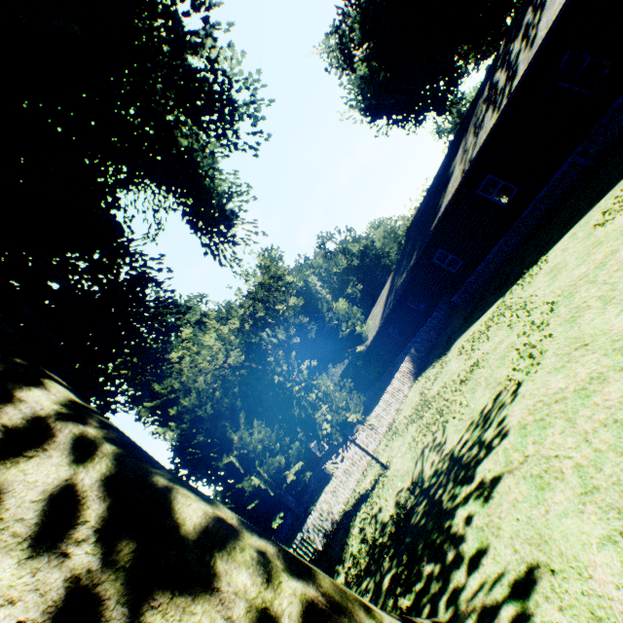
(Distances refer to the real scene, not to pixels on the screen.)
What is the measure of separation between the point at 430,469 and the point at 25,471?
9.93m

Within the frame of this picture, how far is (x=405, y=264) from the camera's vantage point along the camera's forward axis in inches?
859

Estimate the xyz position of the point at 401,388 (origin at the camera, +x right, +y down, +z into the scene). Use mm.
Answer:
(6003, 5159, 20766)

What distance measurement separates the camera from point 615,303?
19.0ft

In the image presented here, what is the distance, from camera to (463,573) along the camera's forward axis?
499 cm

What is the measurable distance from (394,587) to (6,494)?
25.8ft

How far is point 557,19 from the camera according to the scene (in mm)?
10586

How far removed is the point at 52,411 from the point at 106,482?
952 mm

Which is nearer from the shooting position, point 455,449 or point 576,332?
point 576,332

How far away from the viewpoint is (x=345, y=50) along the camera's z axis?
2988cm

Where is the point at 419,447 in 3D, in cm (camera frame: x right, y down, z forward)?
(388, 490, 1123)

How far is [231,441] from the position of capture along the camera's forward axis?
29.8m

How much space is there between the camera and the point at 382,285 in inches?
2041

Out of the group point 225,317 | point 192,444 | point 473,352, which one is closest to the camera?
point 473,352

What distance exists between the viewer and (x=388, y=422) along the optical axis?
19.2m

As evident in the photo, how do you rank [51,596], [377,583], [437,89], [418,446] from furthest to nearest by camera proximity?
[437,89] > [418,446] > [377,583] > [51,596]

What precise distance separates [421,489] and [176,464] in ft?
197

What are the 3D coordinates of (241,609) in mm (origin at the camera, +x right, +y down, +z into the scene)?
(-436, 1869, 1951)

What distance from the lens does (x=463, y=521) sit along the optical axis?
5922mm

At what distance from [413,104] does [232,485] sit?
38.5 meters

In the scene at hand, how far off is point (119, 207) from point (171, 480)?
18001mm

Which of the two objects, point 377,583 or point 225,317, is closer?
point 377,583

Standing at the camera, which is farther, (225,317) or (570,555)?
(225,317)
